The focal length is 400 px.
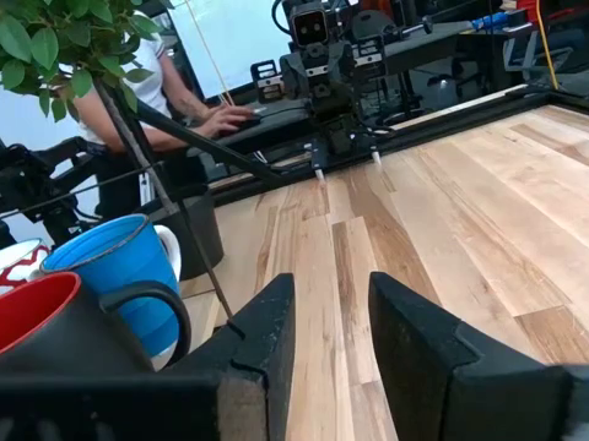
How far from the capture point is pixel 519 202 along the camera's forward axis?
0.441 meters

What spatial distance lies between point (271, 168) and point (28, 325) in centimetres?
56.2

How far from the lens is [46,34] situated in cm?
37.4

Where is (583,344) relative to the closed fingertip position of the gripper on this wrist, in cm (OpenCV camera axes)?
(18.1, 6.4, 15.3)

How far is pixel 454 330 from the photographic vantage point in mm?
73

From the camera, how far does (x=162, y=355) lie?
0.334 metres

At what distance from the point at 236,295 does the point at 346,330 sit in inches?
6.29

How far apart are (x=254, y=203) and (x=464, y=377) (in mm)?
683

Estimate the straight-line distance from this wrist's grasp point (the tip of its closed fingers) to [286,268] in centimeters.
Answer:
37.6

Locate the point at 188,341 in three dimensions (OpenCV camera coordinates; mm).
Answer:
(-71, 81, 269)

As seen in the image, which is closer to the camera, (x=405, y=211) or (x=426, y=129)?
(x=405, y=211)

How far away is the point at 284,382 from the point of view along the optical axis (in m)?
0.078

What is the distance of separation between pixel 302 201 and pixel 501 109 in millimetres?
396

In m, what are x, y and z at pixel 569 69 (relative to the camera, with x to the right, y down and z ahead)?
(2.012, -1.107, 2.880)

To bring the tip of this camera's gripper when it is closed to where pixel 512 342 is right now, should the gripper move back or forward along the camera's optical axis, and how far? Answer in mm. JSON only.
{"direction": "forward", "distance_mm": 173}

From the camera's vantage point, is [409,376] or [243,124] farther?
[243,124]

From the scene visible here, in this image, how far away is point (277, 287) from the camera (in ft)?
0.312

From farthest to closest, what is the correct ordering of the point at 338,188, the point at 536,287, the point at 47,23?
the point at 338,188, the point at 47,23, the point at 536,287

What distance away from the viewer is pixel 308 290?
426mm

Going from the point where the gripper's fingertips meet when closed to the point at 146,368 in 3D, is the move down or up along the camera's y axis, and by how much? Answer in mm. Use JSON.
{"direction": "down", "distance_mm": 77}

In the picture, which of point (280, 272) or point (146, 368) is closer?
point (146, 368)

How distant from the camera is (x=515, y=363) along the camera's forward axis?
62mm

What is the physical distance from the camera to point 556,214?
398 mm

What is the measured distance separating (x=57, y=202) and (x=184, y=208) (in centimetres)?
42.6

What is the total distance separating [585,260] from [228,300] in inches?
13.78

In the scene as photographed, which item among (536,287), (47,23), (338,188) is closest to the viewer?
(536,287)

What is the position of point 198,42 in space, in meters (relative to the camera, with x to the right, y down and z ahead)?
(-0.622, -1.155, 2.583)
